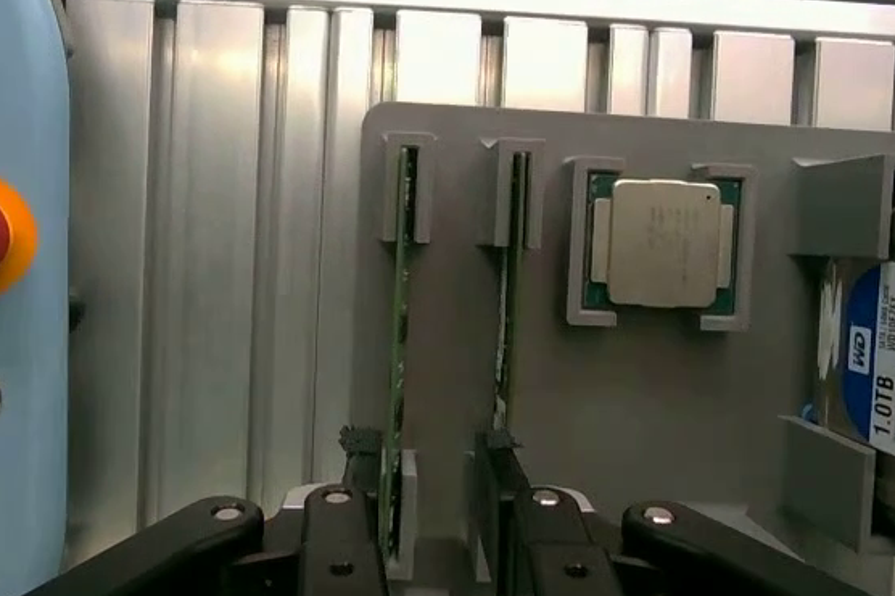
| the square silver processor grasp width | 4.9 centimetres |
